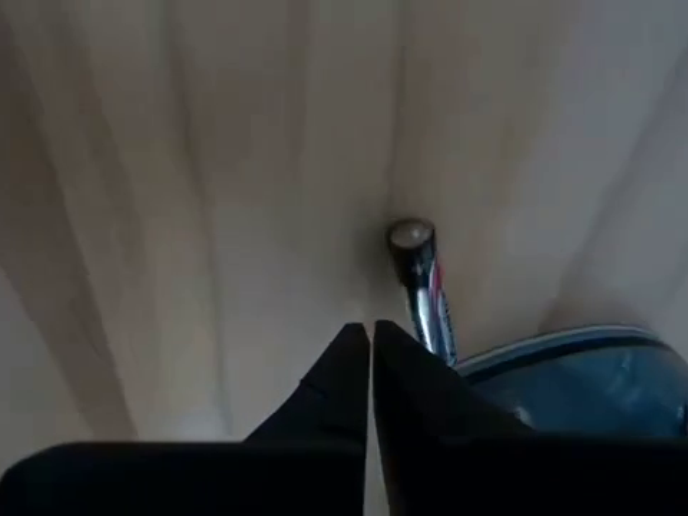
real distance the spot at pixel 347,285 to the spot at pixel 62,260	64 mm
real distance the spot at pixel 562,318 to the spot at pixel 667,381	32 mm
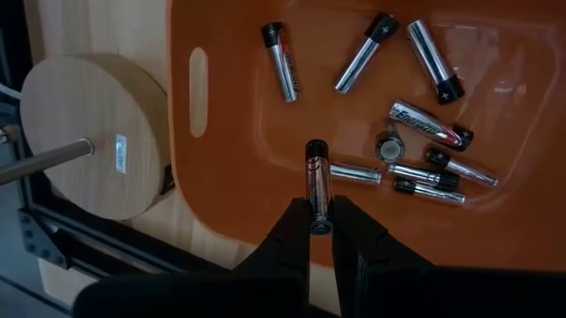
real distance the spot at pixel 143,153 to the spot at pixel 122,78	55 mm
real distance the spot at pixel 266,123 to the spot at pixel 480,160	140 mm
